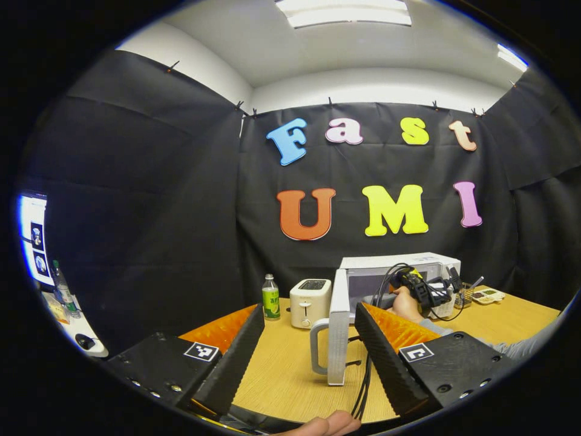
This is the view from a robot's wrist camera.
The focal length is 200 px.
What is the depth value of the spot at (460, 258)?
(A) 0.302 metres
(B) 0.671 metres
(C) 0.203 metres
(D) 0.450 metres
(B)

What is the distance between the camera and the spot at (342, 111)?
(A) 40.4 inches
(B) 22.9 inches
(A)

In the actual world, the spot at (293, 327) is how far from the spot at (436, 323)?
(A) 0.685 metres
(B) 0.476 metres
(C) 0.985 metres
(B)

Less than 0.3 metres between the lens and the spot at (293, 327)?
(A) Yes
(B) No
(B)

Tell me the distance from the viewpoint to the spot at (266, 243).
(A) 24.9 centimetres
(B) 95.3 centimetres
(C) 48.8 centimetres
(B)

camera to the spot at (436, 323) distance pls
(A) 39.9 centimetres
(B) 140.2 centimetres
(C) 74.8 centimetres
(A)

